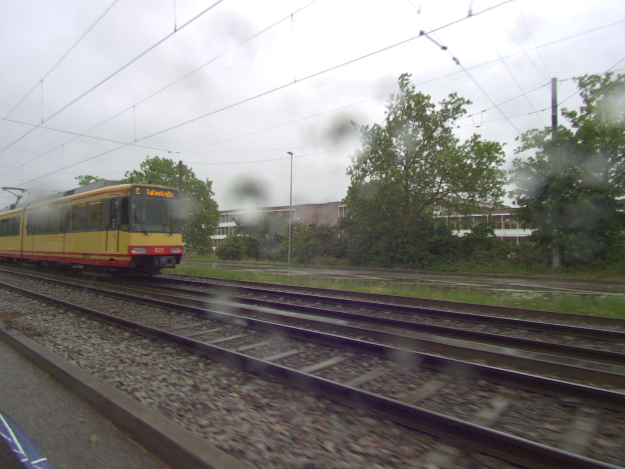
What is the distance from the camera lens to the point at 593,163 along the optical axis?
824 inches

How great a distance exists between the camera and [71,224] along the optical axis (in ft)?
55.5

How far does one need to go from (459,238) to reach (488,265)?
111 inches

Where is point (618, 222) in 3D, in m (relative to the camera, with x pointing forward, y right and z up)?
(22.86, 18.09, 0.67)

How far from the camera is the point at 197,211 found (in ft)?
46.9

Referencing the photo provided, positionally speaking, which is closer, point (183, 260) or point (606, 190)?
point (183, 260)

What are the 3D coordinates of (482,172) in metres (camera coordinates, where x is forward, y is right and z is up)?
(25.45, 11.14, 3.96)

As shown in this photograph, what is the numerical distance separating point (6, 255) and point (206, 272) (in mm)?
16685

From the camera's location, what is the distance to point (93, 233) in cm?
1483

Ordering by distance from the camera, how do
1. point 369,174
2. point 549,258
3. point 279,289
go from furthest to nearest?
point 369,174 → point 549,258 → point 279,289

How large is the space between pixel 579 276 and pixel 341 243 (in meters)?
17.7

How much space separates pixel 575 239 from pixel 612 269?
241 centimetres

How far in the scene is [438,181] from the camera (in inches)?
1140

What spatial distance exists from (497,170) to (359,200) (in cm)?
994

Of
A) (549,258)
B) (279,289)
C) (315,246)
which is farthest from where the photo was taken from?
(315,246)

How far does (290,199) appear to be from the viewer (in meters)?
36.0

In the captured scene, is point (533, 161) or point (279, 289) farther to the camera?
point (533, 161)

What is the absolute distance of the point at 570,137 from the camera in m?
22.9

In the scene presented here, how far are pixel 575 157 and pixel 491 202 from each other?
5344 mm

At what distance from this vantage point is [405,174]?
29.7 m

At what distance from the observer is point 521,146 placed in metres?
25.9

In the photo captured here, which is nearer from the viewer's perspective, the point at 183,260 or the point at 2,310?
the point at 2,310

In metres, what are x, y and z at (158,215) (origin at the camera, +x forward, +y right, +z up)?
(14.36, -5.63, 0.69)
